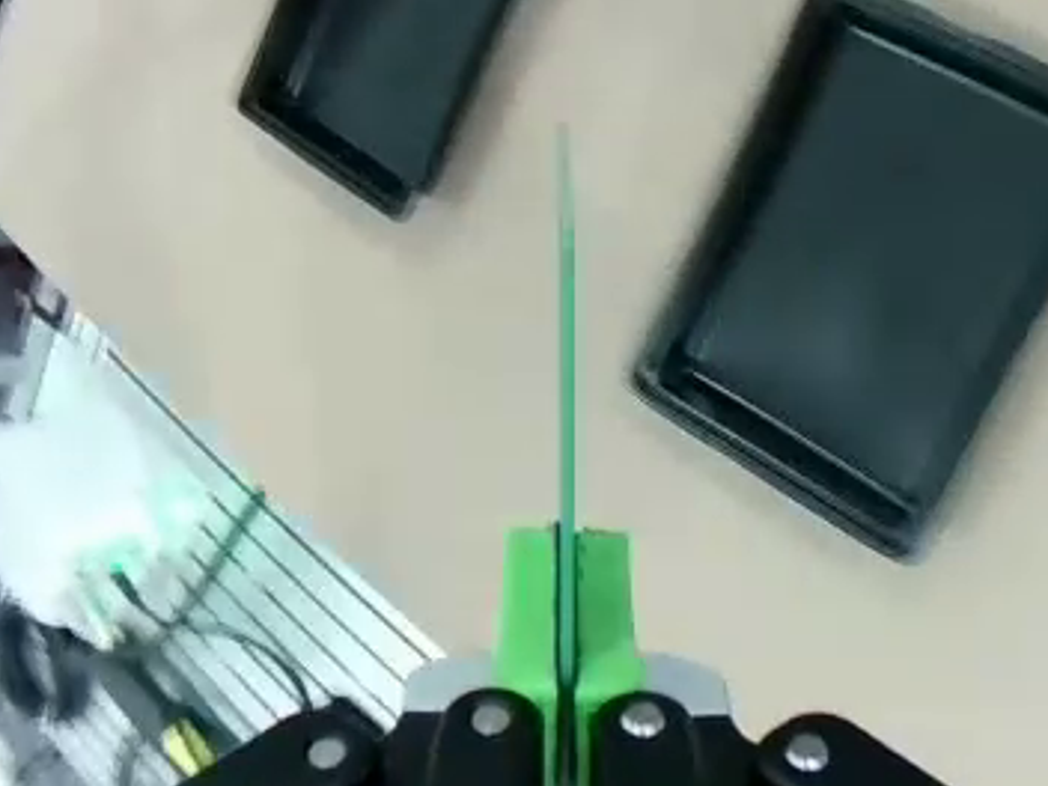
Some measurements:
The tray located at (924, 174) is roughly 13 centimeters across.
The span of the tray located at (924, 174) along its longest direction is 19 centimeters.
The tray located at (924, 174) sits 41 centimeters from the camera.
